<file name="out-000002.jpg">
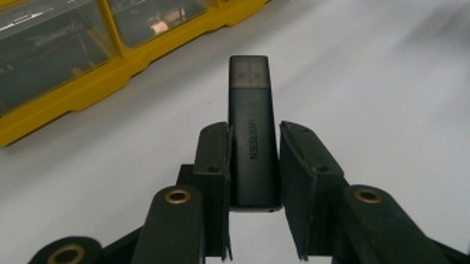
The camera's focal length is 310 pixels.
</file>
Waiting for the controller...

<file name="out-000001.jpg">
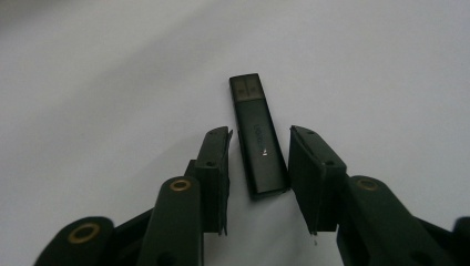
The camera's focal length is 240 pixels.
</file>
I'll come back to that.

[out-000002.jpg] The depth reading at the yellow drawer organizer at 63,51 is 10 in.
